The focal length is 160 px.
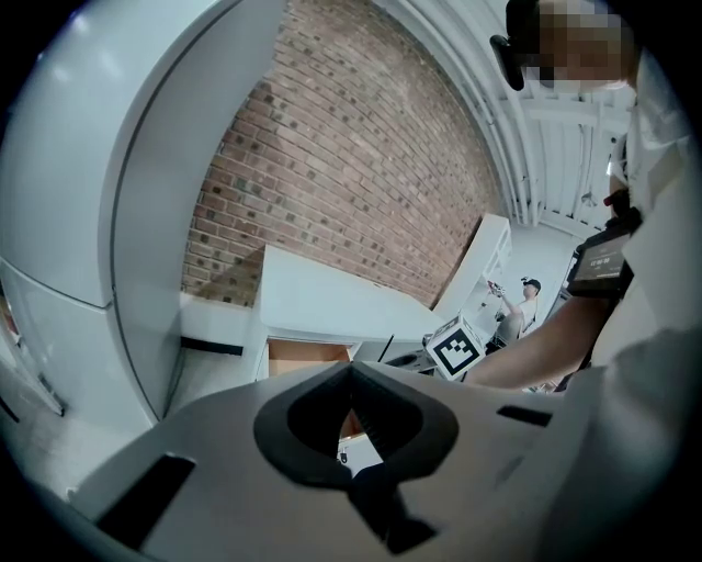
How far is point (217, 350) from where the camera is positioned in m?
0.779

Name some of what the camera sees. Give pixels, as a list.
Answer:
- drawer [307, 356]

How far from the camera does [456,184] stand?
1039 mm

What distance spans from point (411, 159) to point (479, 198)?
947 mm

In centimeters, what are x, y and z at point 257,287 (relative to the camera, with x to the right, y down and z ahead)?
(-48.4, 2.6, 78.6)

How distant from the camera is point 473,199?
1.193 m

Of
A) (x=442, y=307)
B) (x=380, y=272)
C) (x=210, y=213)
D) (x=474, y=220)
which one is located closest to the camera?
(x=210, y=213)

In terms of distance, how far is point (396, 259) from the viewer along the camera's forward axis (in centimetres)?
111.2

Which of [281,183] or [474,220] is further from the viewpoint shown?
[474,220]

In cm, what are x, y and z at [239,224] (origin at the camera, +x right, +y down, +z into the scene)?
(-48.6, -25.1, 62.3)

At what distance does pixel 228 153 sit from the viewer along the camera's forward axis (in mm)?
469

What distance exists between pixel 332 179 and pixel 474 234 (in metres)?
1.519

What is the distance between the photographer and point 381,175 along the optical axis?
78.9 cm

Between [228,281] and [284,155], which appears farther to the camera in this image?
[228,281]

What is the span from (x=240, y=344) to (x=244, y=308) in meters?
0.259

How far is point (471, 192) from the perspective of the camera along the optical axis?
1.145 meters

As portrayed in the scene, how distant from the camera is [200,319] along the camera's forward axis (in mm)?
686

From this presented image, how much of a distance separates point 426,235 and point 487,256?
90.9cm
